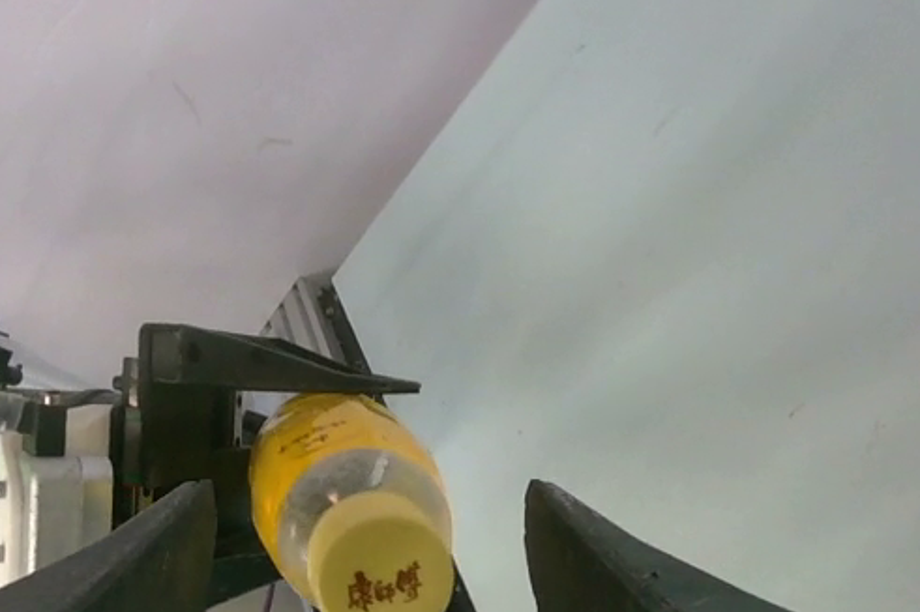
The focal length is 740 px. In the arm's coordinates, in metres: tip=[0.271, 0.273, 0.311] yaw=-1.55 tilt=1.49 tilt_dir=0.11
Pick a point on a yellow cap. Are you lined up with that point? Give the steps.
Yellow cap: pixel (381, 568)
Where the gripper would land if lowered vertically: (424, 512)
Gap right in the image ≈ -0.012 m
Gap up in the image ≈ -0.009 m
Image right, in the arm's axes = (cos(yaw), sin(yaw)) = (cos(-1.55), sin(-1.55)) = (0.021, -1.000)
Image up, in the arm's axes = (-sin(yaw), cos(yaw)) = (1.000, 0.021)
Move = gap right × image right + gap up × image up = -0.012 × (0.021, -1.000) + (-0.009) × (1.000, 0.021) = (-0.009, 0.012) m
Target = tip + move = (0.271, 0.273) + (-0.009, 0.012) = (0.262, 0.285) m
Distance to move = √((-0.009)² + 0.012²) = 0.015 m
Lined up (within 0.02 m)? 0.015 < 0.02, so yes
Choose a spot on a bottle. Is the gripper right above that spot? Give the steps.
Bottle: pixel (349, 498)
Where the gripper would land if lowered vertically: (424, 512)
Gap right in the image ≈ -0.016 m
Gap up in the image ≈ 0.006 m
Image right, in the arm's axes = (cos(yaw), sin(yaw)) = (cos(-1.55), sin(-1.55)) = (0.021, -1.000)
Image up, in the arm's axes = (-sin(yaw), cos(yaw)) = (1.000, 0.021)
Move = gap right × image right + gap up × image up = -0.016 × (0.021, -1.000) + 0.006 × (1.000, 0.021) = (0.006, 0.016) m
Target = tip + move = (0.271, 0.273) + (0.006, 0.016) = (0.277, 0.289) m
Distance to move = √(0.006² + 0.016²) = 0.017 m
Lined up (within 0.02 m)? 0.017 < 0.02, so yes
